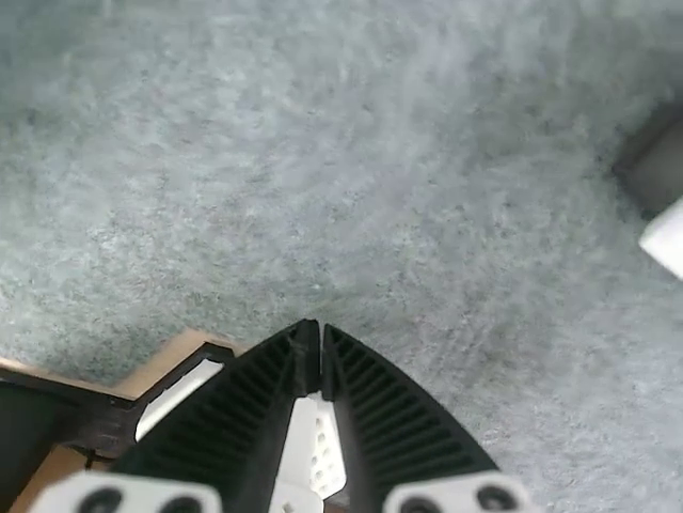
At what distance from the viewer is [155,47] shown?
0.17 meters

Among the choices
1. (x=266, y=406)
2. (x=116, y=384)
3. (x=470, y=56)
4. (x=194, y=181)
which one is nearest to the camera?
(x=266, y=406)

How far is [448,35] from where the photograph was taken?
16.9 cm

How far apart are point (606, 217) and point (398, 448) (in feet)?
0.51

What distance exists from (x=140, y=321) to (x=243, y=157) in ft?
0.32

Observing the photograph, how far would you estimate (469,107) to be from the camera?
0.18 metres

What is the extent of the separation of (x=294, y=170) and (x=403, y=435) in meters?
0.13

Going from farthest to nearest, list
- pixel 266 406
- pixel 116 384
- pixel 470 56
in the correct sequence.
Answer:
1. pixel 116 384
2. pixel 470 56
3. pixel 266 406

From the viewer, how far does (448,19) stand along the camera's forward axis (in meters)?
0.17

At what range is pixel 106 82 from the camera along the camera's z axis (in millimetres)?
181

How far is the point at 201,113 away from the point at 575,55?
13.8cm

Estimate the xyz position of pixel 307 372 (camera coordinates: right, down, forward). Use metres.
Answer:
(-0.011, 0.029, 0.121)

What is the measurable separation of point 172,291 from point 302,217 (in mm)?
72

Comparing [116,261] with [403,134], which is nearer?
[403,134]

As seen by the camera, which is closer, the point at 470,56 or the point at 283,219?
the point at 470,56

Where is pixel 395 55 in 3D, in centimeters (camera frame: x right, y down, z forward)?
(1.6, -7.2, 17.3)

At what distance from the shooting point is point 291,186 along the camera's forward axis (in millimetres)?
196

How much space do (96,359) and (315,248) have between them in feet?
0.42

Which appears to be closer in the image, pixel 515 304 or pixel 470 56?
pixel 470 56

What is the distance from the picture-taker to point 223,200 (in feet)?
0.66

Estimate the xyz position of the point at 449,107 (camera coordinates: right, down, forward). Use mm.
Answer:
(37, -56, 180)

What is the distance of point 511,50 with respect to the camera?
0.17 meters

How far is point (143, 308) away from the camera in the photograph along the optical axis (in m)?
0.23
